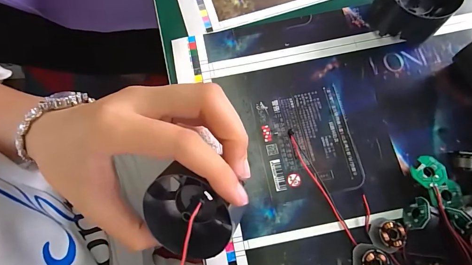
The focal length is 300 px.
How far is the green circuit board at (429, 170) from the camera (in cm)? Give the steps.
Edge pixels: (416, 161), (446, 183)
Physical size ≈ 2.5 cm
Size in pixels = √((446 − 416)² + (183 − 161)²) = 37 px
Depth = focal length × physical size / size in pixels = 300 × 2.5 / 37 = 20.3 cm
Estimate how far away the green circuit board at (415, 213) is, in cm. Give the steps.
Edge pixels: (417, 197), (417, 230)
Physical size ≈ 2.1 cm
Size in pixels = 230 − 197 = 33 px
Depth = focal length × physical size / size in pixels = 300 × 2.1 / 33 = 19.1 cm
